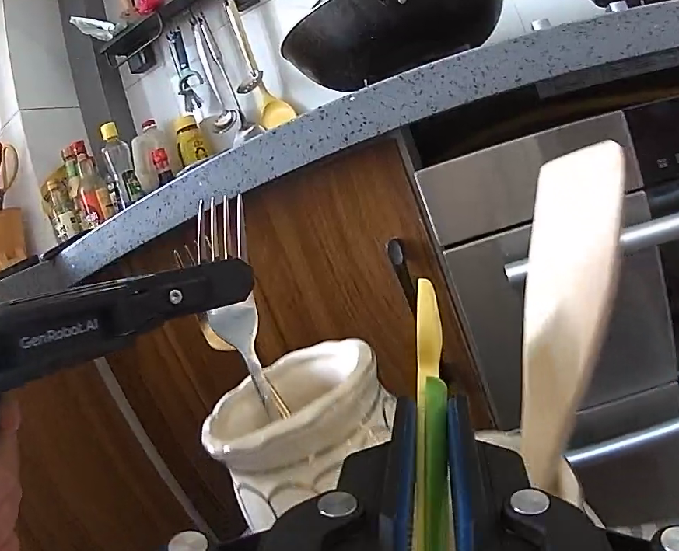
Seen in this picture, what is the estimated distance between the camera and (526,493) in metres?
0.075

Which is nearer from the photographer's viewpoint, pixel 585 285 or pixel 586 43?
pixel 585 285

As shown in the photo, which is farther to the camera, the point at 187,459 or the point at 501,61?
the point at 187,459

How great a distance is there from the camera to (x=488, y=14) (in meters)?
0.577

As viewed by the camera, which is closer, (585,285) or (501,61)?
(585,285)

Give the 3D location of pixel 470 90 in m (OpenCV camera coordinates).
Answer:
(0.102, -0.152, 0.358)

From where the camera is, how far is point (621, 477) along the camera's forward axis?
0.439m

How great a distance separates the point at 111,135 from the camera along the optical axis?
88.9cm

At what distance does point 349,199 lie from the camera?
44.2 centimetres

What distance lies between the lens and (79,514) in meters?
0.467

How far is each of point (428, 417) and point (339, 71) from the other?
1.981ft

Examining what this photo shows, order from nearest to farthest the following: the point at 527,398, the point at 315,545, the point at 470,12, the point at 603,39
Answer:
1. the point at 315,545
2. the point at 527,398
3. the point at 603,39
4. the point at 470,12

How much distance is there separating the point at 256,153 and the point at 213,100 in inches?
26.83

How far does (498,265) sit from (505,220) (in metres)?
0.043

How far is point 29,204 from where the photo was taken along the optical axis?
0.894 metres

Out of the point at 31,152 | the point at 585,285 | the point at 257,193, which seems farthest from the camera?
the point at 31,152

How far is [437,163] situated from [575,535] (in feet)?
1.276

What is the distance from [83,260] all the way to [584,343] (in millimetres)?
557

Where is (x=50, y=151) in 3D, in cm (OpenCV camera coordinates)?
(-68.1, -28.4, 93.6)

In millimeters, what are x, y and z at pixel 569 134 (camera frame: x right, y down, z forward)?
(195, -127, 369)

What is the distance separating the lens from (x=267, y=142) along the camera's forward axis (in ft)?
1.371

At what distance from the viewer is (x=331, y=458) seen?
16.7 cm

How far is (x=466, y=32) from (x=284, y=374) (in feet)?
1.806
